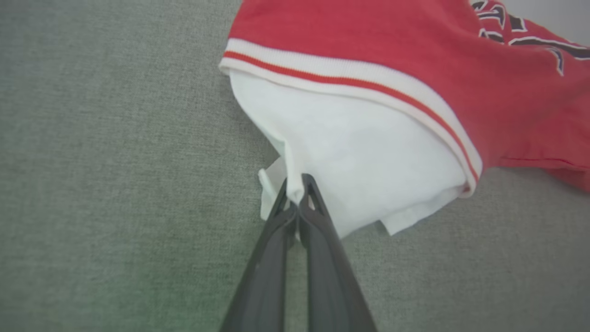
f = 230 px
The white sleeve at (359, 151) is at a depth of 4.5 inches.
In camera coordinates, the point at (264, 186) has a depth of 4.4 inches.
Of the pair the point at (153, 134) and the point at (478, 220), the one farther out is the point at (478, 220).
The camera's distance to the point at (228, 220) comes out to 4.2 inches.
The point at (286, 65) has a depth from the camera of 4.5 inches.
